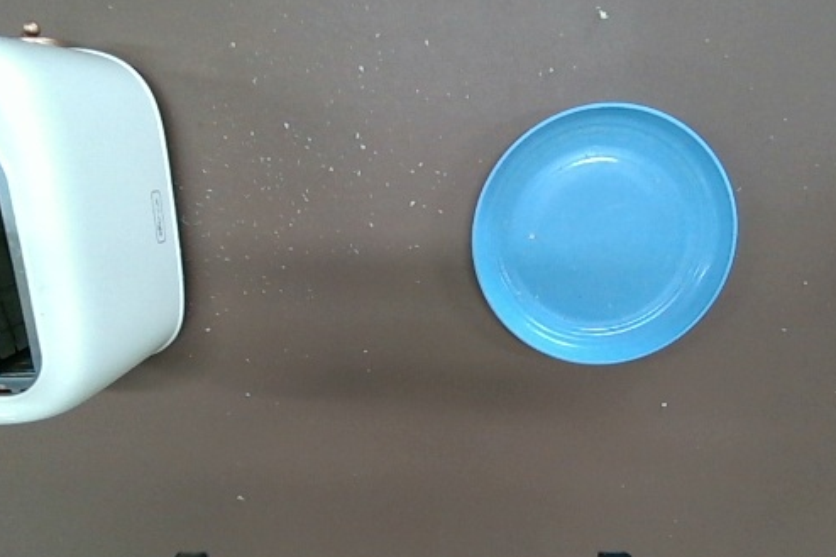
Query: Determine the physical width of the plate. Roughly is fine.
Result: Somewhere near 20 centimeters.
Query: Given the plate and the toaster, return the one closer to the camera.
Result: Should be the toaster.
